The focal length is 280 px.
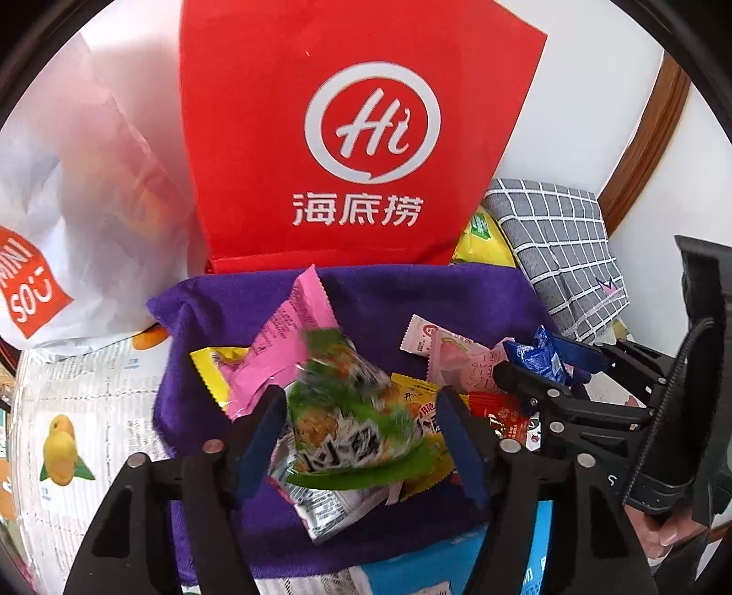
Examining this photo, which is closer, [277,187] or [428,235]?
[277,187]

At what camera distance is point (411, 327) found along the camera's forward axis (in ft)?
0.77

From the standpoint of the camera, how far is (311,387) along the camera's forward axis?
0.359 ft

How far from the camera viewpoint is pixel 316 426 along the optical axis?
105mm

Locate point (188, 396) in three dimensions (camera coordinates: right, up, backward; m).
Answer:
(-0.108, -0.050, -0.149)

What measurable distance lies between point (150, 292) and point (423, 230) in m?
0.22

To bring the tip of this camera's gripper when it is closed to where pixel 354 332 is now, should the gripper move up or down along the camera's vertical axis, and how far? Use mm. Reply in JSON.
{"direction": "up", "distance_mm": 23}

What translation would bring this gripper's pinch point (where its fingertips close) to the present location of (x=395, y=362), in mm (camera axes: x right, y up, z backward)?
(28, -1, -89)

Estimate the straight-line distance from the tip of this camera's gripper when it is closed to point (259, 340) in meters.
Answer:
0.07

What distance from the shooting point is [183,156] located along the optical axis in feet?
0.63

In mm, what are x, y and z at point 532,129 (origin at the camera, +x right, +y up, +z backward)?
(231, 252, -261)

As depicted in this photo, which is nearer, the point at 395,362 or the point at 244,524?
the point at 244,524

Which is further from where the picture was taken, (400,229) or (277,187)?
(400,229)

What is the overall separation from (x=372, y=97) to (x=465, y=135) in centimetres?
7.2

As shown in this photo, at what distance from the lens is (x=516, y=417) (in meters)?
0.16

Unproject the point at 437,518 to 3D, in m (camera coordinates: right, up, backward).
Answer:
(0.051, -0.132, -0.145)

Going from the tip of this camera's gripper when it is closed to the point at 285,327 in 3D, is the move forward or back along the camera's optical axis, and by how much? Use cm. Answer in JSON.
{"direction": "forward", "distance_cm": 2.8}

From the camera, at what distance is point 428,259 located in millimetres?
253

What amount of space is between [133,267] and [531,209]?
0.43m

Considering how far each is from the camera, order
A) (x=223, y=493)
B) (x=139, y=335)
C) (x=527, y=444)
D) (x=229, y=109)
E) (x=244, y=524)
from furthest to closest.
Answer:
1. (x=139, y=335)
2. (x=527, y=444)
3. (x=244, y=524)
4. (x=229, y=109)
5. (x=223, y=493)

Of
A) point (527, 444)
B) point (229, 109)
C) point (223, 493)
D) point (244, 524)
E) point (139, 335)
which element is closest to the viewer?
point (223, 493)

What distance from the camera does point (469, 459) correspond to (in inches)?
2.98

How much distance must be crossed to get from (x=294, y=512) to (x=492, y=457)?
0.438 ft

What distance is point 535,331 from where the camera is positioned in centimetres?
24.7

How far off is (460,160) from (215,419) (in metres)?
0.24

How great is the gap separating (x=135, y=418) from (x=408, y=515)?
0.21 m

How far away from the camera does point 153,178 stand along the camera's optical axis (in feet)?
0.48
